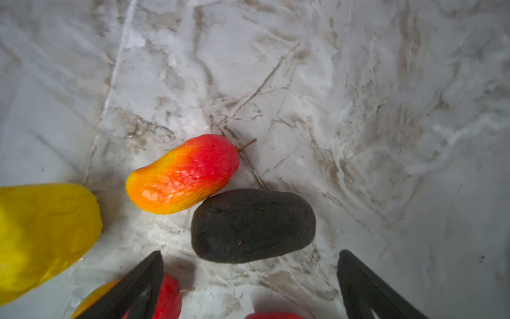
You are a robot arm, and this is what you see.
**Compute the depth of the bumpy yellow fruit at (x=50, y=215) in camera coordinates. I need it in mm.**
111 mm

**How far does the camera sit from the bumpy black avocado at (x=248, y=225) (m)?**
0.124 m

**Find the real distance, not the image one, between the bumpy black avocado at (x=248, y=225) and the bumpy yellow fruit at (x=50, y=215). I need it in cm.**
12.5 cm

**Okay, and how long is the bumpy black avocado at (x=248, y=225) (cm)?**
9.1 cm

